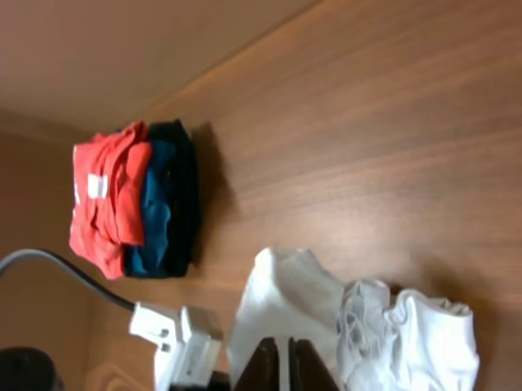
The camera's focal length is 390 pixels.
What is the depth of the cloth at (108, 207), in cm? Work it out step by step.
Actual size ≈ 22.3 cm
Edges: (106, 277), (112, 134)
Apparent size = √((112 − 106)² + (277 − 134)²) = 143 px
Depth = focal length × actual size ÷ apparent size = 390 × 22.3 ÷ 143 = 60.8 cm
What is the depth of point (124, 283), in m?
0.811
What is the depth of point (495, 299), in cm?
32.1
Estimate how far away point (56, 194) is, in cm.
93.3
